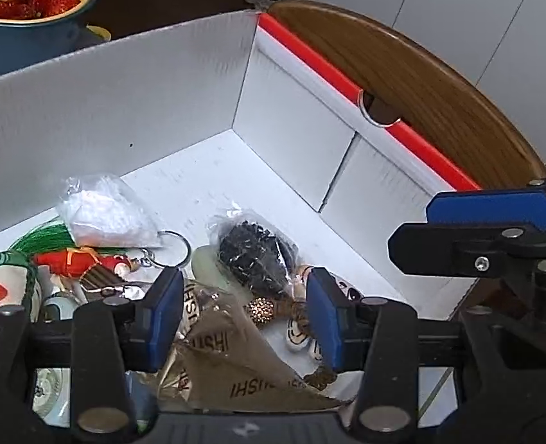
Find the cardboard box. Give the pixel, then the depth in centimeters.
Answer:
[122, 134], 29.3 centimeters

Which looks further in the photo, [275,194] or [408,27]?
[408,27]

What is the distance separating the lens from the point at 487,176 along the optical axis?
0.461m

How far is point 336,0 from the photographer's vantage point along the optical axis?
184.1 centimetres

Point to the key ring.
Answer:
[173, 250]

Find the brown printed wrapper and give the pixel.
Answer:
(231,365)

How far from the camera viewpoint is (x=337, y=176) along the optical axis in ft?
1.031

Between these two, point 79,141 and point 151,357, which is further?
point 79,141

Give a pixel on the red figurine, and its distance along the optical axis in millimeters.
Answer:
[77,263], 251 millimeters

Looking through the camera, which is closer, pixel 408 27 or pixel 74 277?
pixel 74 277

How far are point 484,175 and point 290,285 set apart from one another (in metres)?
0.299

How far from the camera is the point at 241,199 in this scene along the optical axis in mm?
338

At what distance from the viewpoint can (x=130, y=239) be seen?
0.274 meters

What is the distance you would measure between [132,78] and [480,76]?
167.4cm

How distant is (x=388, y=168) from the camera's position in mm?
278

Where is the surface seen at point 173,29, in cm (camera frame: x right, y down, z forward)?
(-5.7, -11.1, 26.0)

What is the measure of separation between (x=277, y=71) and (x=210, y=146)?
83 mm

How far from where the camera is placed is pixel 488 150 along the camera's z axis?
455 millimetres

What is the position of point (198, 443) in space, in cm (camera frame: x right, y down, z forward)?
(-0.9, 3.0, 5.9)

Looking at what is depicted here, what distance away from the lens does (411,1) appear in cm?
163.2

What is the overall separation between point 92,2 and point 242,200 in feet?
0.608
